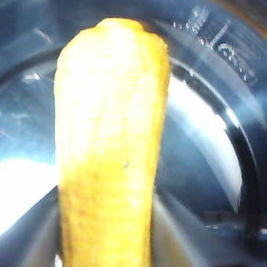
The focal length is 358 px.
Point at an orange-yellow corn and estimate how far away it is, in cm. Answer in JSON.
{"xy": [111, 125], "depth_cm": 10.6}
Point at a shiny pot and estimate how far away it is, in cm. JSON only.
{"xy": [258, 172], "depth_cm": 16.3}
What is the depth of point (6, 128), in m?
0.171
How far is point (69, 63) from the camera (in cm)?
10.9
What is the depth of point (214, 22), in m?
0.144
